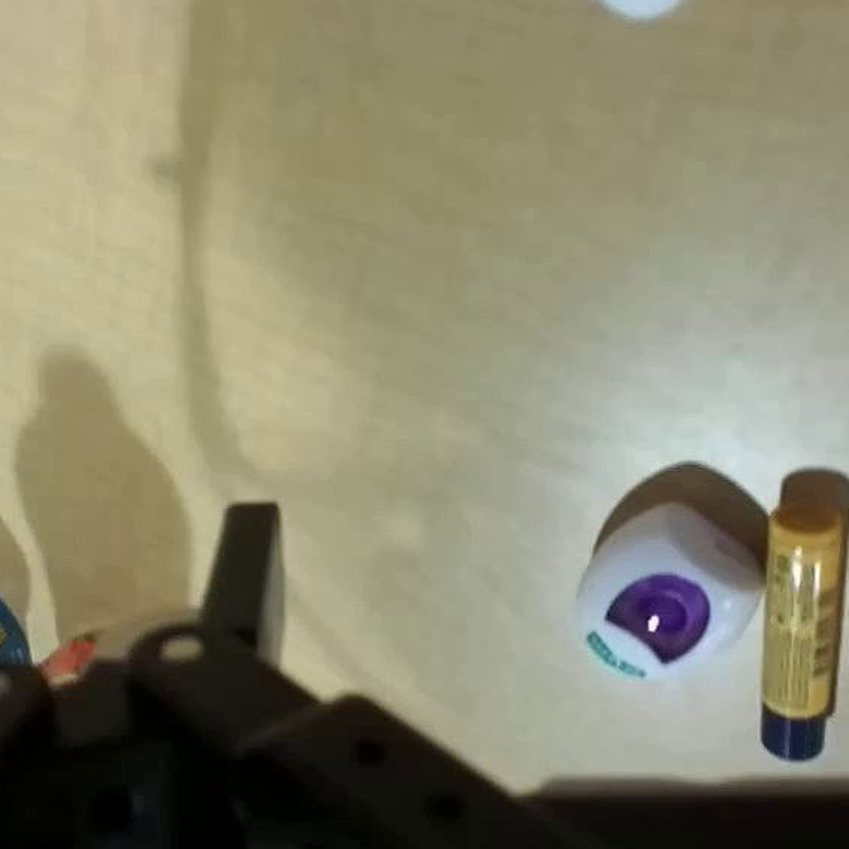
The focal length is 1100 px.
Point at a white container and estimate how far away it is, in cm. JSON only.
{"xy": [674, 580], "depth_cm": 26.9}
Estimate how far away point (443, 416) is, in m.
0.299
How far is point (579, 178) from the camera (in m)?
0.256
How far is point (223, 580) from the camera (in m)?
0.133
